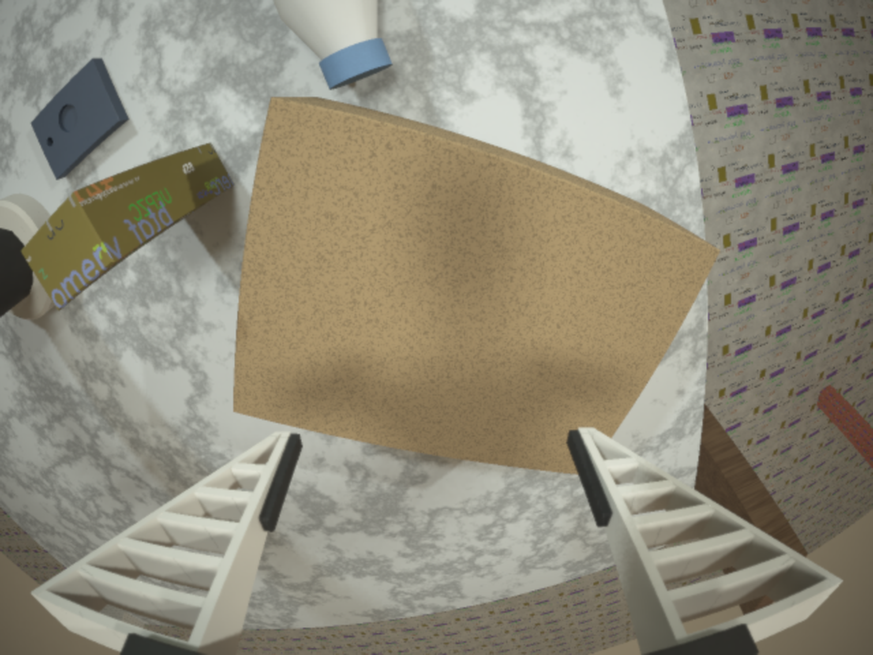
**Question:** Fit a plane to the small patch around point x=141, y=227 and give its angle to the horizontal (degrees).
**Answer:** 90 deg

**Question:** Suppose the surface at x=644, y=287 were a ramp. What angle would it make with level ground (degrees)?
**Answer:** 0 deg

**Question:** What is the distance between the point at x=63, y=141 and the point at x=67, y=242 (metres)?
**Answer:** 0.144 m

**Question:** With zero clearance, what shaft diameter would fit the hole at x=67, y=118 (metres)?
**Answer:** 0.017 m

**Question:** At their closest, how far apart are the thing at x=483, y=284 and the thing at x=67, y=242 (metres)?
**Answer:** 0.034 m

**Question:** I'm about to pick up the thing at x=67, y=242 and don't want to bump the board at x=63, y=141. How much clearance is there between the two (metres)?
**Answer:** 0.042 m

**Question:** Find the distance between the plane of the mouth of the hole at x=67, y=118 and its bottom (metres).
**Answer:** 0.003 m

